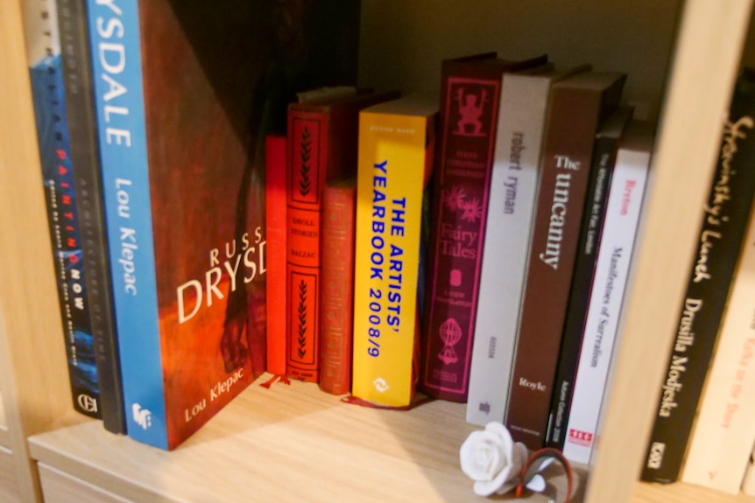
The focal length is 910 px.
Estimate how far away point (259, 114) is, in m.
0.627
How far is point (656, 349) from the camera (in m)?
0.445
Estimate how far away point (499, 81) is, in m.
0.568
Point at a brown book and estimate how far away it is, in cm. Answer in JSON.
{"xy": [556, 245], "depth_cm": 56.8}
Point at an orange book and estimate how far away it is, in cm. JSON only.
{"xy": [304, 212], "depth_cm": 63.2}
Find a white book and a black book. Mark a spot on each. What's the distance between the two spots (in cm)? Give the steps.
White book: at (506, 239), depth ≈ 58.9 cm
Black book: at (582, 272), depth ≈ 57.1 cm
Difference across the image ≈ 5.0 cm
Depth difference = 58.9 - 57.1 = 1.8 cm
Straight-line distance = √(difference across the image² + depth difference²) = √(5.0² + 1.8²) = 5.3 cm
